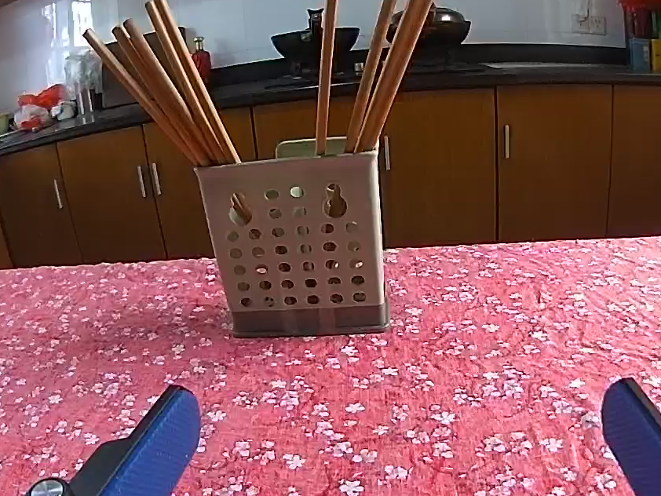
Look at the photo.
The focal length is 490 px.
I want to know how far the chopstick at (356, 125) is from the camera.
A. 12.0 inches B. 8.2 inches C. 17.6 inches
A. 12.0 inches

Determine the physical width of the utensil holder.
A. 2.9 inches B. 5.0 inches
B. 5.0 inches

